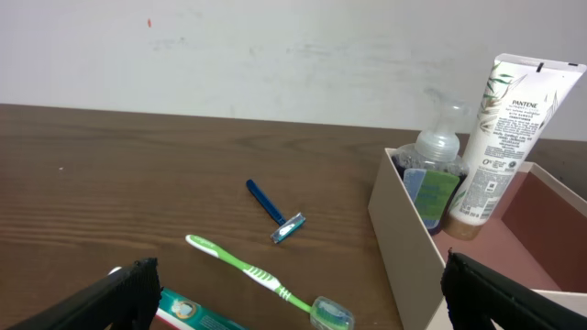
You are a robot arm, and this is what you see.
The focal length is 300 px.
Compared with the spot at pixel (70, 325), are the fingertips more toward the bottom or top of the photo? top
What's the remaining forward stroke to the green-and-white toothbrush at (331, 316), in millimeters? about 91 millimeters
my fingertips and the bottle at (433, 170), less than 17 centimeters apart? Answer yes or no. no
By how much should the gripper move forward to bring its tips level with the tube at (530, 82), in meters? about 0.21 meters
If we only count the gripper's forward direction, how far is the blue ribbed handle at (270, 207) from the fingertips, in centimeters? about 24 centimeters
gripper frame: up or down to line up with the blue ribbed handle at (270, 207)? down
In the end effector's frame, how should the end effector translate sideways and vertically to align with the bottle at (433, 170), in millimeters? right by 141 millimeters and down by 66 millimeters
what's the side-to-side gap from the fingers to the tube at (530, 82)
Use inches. right by 9 inches
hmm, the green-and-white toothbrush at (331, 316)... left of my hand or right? right
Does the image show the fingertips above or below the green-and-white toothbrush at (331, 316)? above
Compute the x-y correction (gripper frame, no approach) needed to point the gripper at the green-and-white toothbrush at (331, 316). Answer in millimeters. right by 29 millimeters and down by 143 millimeters
